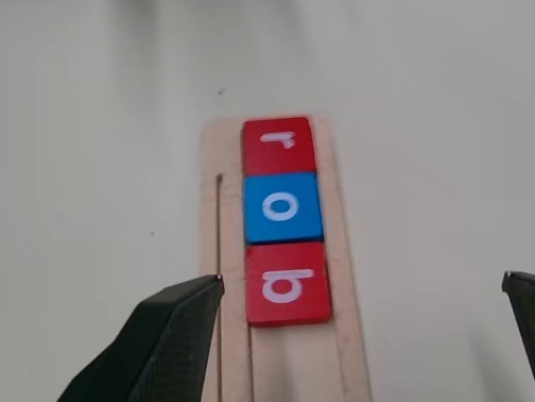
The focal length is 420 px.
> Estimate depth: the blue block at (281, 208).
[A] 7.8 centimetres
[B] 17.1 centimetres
B
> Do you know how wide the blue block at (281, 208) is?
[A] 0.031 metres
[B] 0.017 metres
A
